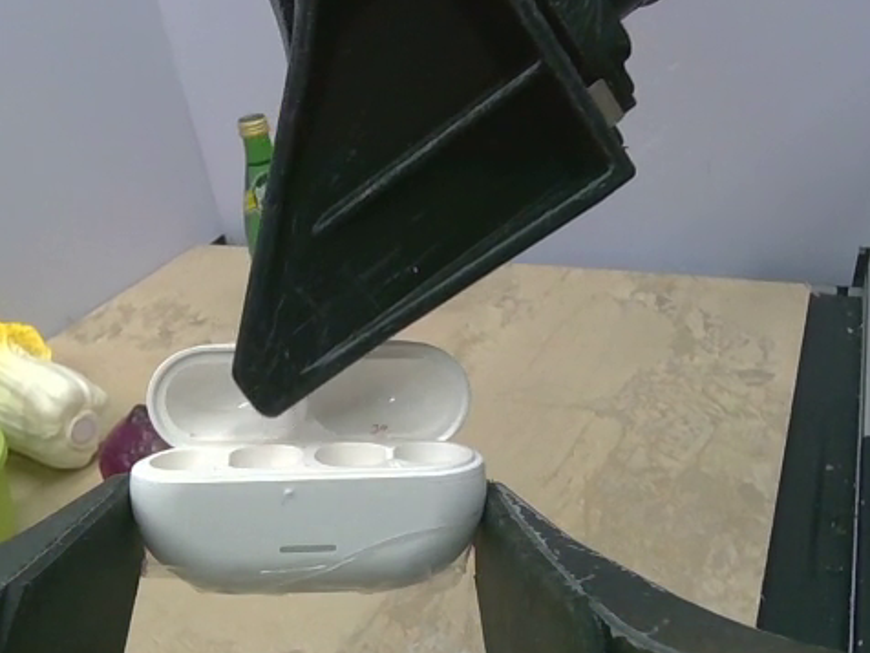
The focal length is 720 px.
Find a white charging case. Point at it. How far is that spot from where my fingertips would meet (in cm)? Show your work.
Where the fingertips would meet: pixel (308, 504), depth ~ 14.8 cm
White charging case: pixel (346, 491), depth ~ 12.5 cm
Ahead = object depth - fingertip depth = 12.5 - 14.8 = -2.3 cm
Right of the fingertips ~ 0.8 cm
Down from the fingertips ~ -0.6 cm
Distance = sqrt(ahead**2 + right**2 + down**2) = sqrt((-2.3)**2 + 0.8**2 + (-0.6)**2) = 2.5 cm
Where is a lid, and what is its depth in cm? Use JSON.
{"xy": [406, 390], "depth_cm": 15.0}
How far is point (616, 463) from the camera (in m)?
0.454
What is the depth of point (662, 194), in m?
0.661
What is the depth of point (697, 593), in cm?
36.4
